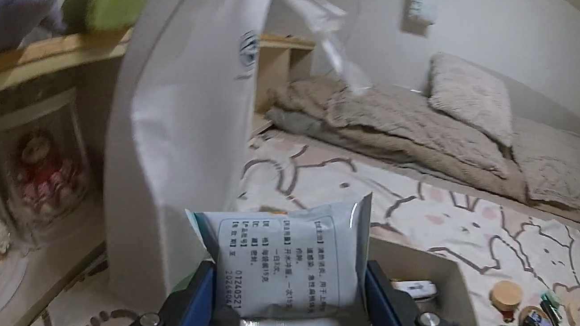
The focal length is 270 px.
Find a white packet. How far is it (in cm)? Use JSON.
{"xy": [292, 271], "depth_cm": 10.4}
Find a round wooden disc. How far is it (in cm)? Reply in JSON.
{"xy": [505, 295], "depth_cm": 34.0}
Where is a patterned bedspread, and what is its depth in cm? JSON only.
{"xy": [495, 243], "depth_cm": 48.9}
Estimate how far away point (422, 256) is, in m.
0.295
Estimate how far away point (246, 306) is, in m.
0.099
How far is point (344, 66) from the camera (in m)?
0.320
